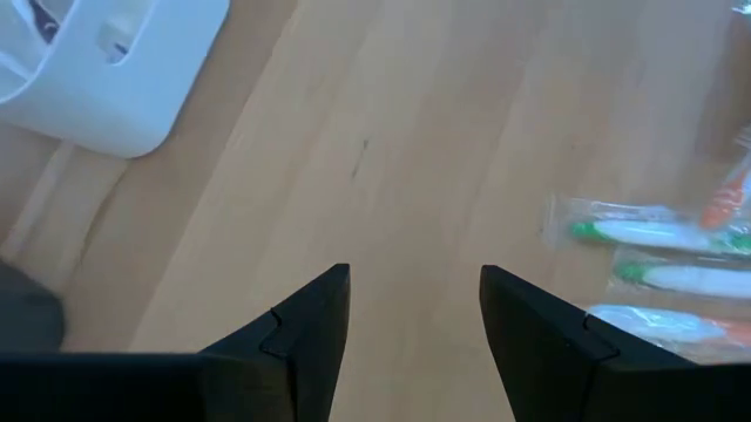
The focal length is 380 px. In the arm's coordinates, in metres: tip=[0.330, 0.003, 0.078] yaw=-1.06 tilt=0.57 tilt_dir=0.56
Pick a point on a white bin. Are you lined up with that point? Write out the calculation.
White bin: pixel (97, 100)
Going straight down, the gripper lands at: (405, 289)
Error right in the image: about -0.132 m
Error up in the image: about 0.078 m
Image right, in the arm's axes = (cos(yaw), sin(yaw)) = (cos(-1.06), sin(-1.06)) = (0.489, -0.872)
Image up, in the arm's axes = (-sin(yaw), cos(yaw)) = (0.872, 0.489)
Move = error right * image right + error up * image up = -0.132 * (0.489, -0.872) + 0.078 * (0.872, 0.489) = (0.003, 0.153) m
Goal = tip + move = (0.330, 0.003) + (0.003, 0.153) = (0.333, 0.156) m
Length of the move = sqrt(0.003^2 + 0.153^2) = 0.153 m
Lined up (within 0.02 m)? 0.153 >= 0.02, so no
